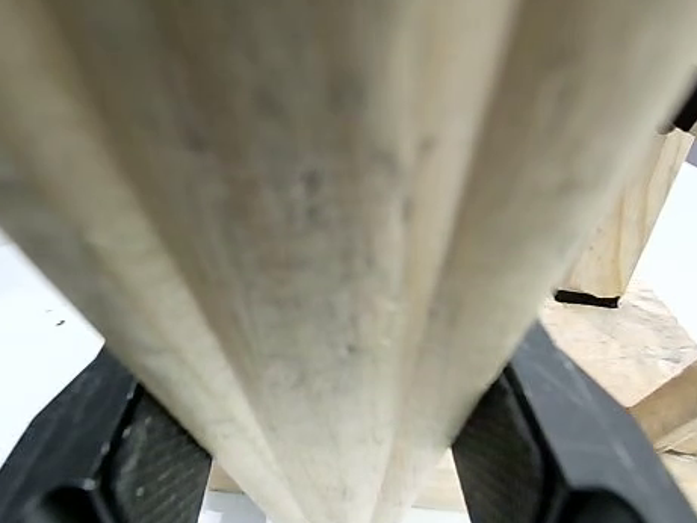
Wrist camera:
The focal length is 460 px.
**Question:** What is the distance between the camera and the spot at pixel (129, 392)?
**Answer:** The distance from the camera to the spot at pixel (129, 392) is 0.062 m.

**Question:** From the camera, how far is the spot at pixel (366, 271)?
**Answer:** The z-distance from the camera to the spot at pixel (366, 271) is 0.043 m.

**Question:** What's the camera depth reading for the spot at pixel (304, 62)?
**Answer:** Looking through the camera, the spot at pixel (304, 62) is about 0.030 m away.

**Question:** what's the real distance the spot at pixel (366, 271) to the spot at pixel (20, 129)
**Answer:** The spot at pixel (366, 271) and the spot at pixel (20, 129) sit about 0.029 m from each other.

**Question:** Estimate the distance from the camera to the spot at pixel (180, 80).
**Answer:** Along the camera's viewing axis, the spot at pixel (180, 80) is 0.031 m out.

**Question:** I wonder if the spot at pixel (393, 430) is further away from the camera than the spot at pixel (20, 129). Reply YES or NO.
**Answer:** YES

**Question:** So how far is the spot at pixel (304, 62) from the spot at pixel (129, 392)?
**Answer:** The spot at pixel (129, 392) lies at a distance from the spot at pixel (304, 62) of about 0.052 m.

**Question:** Tell me the distance from the viewpoint to the spot at pixel (666, 354).
**Answer:** Relative to the camera, the spot at pixel (666, 354) sits at a depth of 0.233 m.

